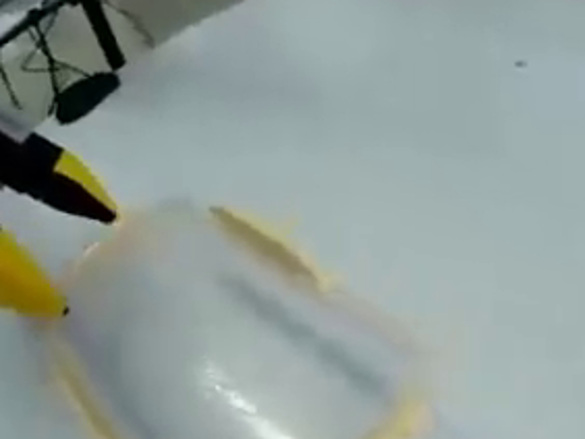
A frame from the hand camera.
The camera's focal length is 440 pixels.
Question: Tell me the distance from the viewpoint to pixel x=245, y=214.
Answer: 316 mm.

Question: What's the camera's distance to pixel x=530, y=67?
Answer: 397 mm.

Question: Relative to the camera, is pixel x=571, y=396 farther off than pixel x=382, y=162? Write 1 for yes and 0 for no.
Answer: 0

